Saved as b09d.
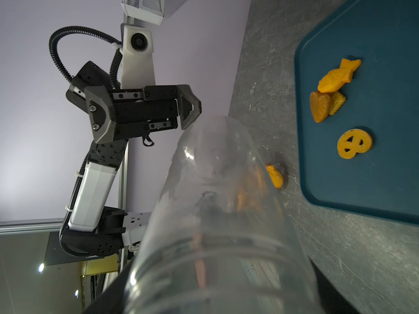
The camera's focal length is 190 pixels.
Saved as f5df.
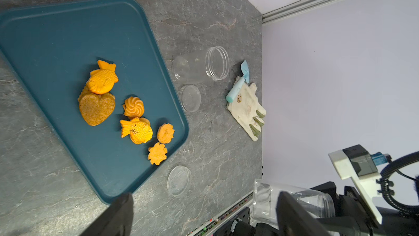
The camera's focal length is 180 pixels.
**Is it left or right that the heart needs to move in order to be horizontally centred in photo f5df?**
right

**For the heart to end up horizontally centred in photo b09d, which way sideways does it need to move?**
left

